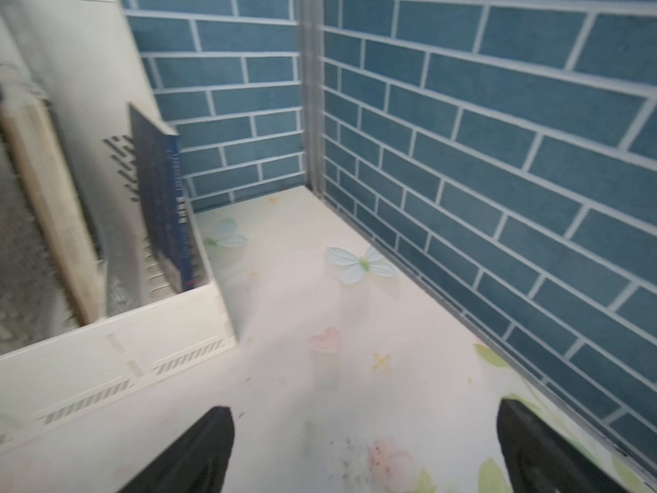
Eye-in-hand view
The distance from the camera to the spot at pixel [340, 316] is 0.35 meters.
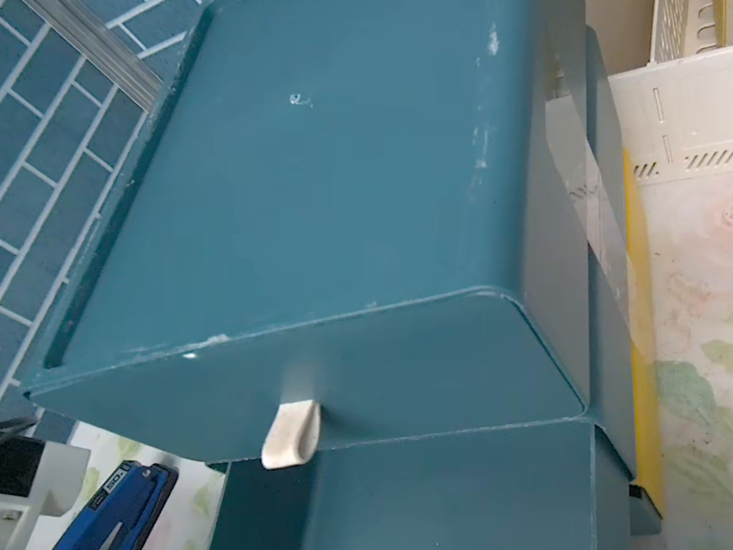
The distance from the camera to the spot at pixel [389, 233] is 0.15 meters.
